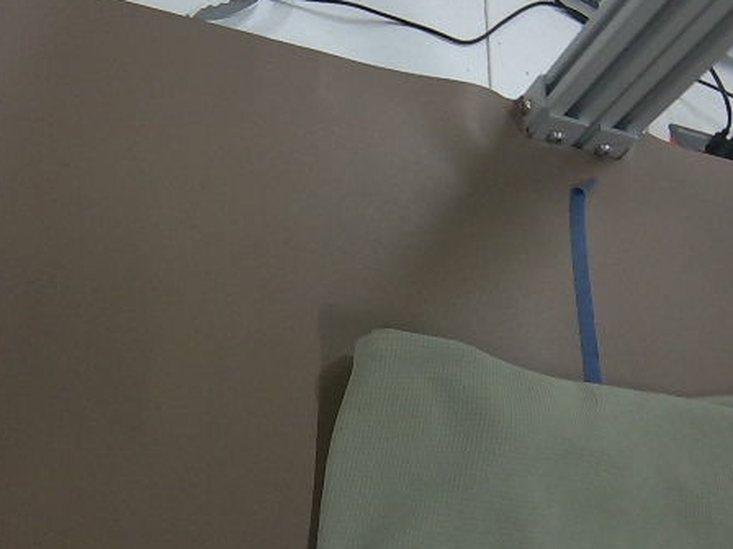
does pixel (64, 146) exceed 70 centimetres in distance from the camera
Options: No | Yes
No
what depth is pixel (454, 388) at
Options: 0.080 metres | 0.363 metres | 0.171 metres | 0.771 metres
0.363 metres
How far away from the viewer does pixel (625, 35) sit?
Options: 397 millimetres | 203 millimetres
397 millimetres
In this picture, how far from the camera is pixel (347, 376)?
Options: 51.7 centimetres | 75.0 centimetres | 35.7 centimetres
35.7 centimetres
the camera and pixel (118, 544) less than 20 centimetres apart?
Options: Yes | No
No
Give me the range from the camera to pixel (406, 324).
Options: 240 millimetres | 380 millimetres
380 millimetres
